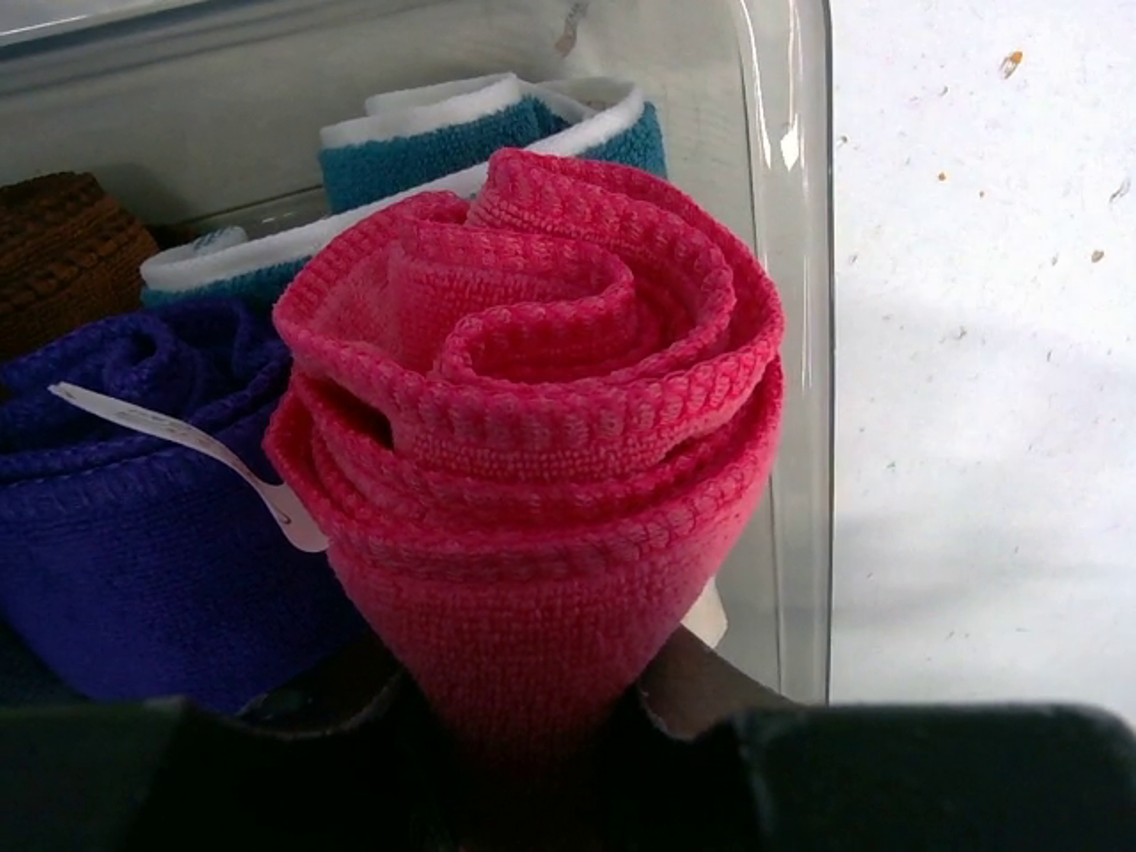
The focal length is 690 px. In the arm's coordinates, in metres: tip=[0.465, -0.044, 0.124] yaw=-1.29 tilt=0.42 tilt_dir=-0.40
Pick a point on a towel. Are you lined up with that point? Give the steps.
Towel: at (522, 430)
Where the gripper would land: (467, 354)
Gap right in the picture ≈ -0.015 m, after correcting for the viewing angle (in raw pixels, the point is right of the landing spot)
Gap up in the picture ≈ 0.063 m, after correcting for the viewing angle (in raw pixels, the point is below the landing spot)
Picture right, in the arm's axes = (cos(yaw), sin(yaw)) = (cos(-1.29), sin(-1.29)) = (0.277, -0.961)
Picture up, in the arm's axes = (-sin(yaw), cos(yaw)) = (0.961, 0.277)
Move = gap right × picture right + gap up × picture up = -0.015 × (0.277, -0.961) + 0.063 × (0.961, 0.277) = (0.056, 0.032) m
New position = tip + move = (0.465, -0.044) + (0.056, 0.032) = (0.521, -0.012) m
Distance to move = √(0.056² + 0.032²) = 0.064 m
Lined up (within 0.02 m)? 0.064 ≥ 0.02, so no
